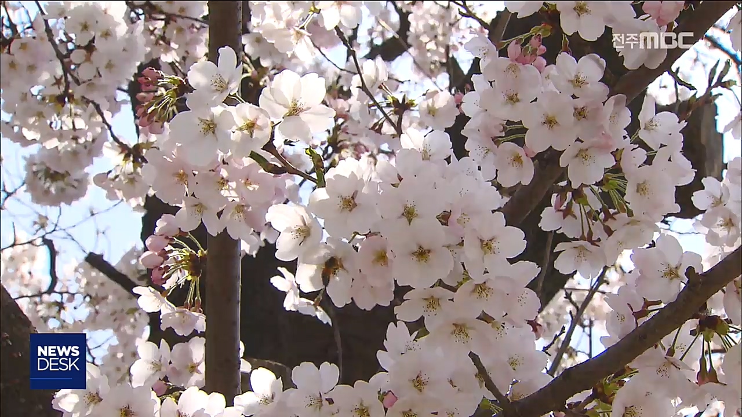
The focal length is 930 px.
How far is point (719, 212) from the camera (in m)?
0.490
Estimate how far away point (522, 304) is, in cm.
42.1
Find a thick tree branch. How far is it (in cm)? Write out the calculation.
Pixel: (111, 272)
Opposite edges: (87, 255), (137, 295)
Size in the image = sqrt((137 - 87)^2 + (295 - 255)^2) = 64 px
True size: about 5.4 cm
Distance = focal length * true size / size in the image = 930 * 5.4 / 64 = 78.5 cm
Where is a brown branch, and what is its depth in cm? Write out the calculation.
Pixel: (575, 322)
Opposite edges: (549, 374), (604, 268)
Size in the image = sqrt((604 - 549)^2 + (374 - 268)^2) = 119 px
True size: about 7.6 cm
Distance = focal length * true size / size in the image = 930 * 7.6 / 119 = 59.4 cm
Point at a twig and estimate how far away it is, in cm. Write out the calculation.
Pixel: (363, 81)
Opposite edges: (335, 28), (399, 135)
Size in the image = sqrt((399 - 335)^2 + (135 - 28)^2) = 125 px
True size: about 8.2 cm
Distance = focal length * true size / size in the image = 930 * 8.2 / 125 = 61.0 cm
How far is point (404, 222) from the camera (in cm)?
40.1
